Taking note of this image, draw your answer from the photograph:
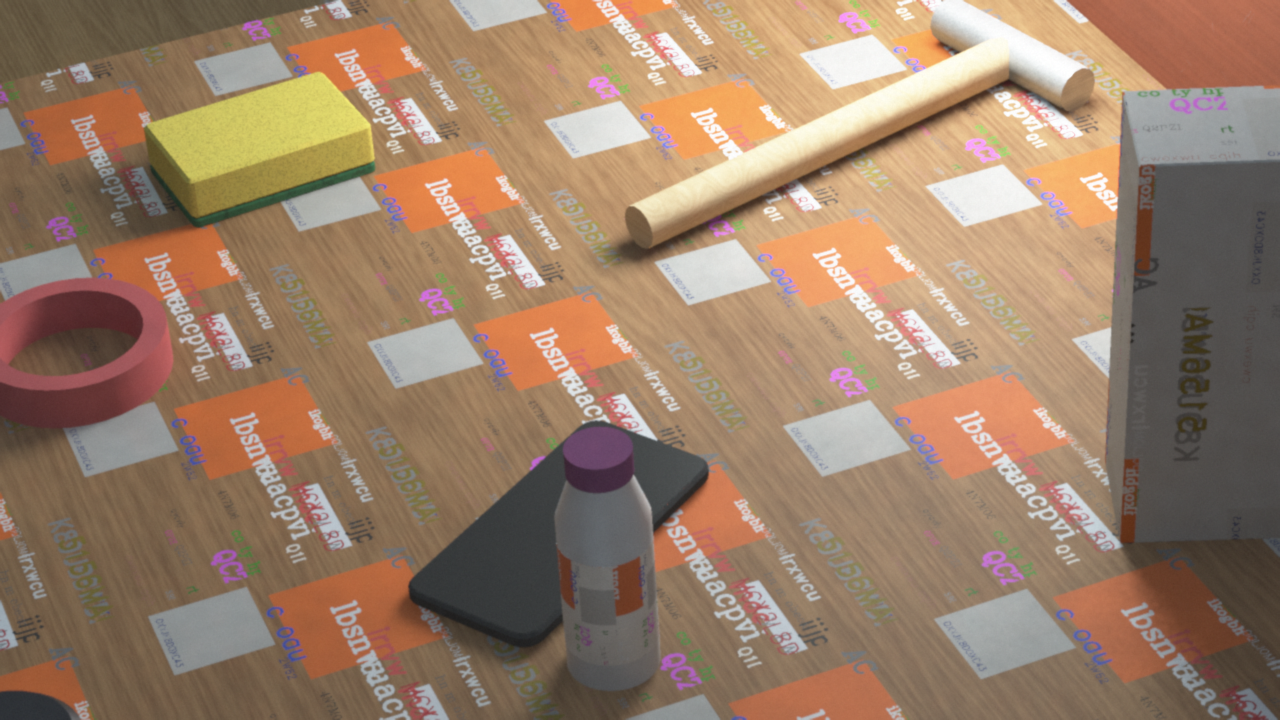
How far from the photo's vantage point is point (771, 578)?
4.660ft

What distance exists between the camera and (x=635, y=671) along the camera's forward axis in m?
1.36

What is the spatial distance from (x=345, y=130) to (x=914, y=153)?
0.32 meters

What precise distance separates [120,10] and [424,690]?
2072 mm

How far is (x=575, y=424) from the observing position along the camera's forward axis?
5.002 feet

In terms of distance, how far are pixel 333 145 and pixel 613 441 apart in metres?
0.45

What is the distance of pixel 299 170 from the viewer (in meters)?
1.70

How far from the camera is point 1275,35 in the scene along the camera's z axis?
162.4 centimetres

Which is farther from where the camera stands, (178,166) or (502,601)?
(178,166)

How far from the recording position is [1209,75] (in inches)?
67.04

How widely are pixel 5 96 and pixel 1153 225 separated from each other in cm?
78.2

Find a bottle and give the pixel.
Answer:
[606, 564]

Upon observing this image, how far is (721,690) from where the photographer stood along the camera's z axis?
4.461 ft

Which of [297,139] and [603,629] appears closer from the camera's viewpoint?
[603,629]

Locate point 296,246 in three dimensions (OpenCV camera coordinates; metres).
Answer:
(-0.187, -0.062, 1.668)

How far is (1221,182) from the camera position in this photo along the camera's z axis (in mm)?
1310

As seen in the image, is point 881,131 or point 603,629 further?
point 881,131

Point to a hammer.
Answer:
(870, 119)

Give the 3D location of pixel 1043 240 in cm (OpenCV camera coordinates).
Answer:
(21.6, -6.4, 163.5)
